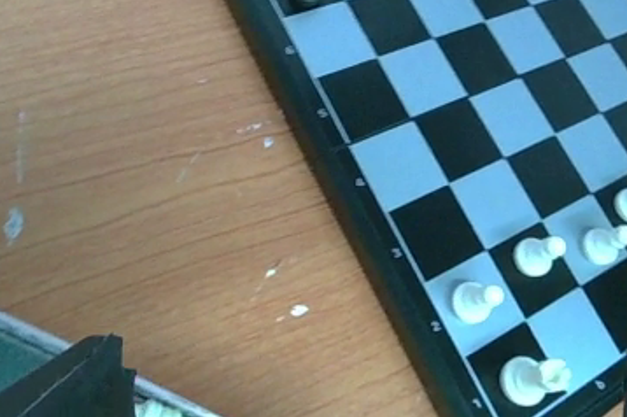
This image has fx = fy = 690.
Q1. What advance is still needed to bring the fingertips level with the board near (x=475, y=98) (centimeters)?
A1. ~22.0 centimeters

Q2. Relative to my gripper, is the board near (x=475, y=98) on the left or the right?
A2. right

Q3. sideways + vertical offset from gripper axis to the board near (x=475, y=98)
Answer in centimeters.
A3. right: 4.4 centimeters, down: 4.6 centimeters

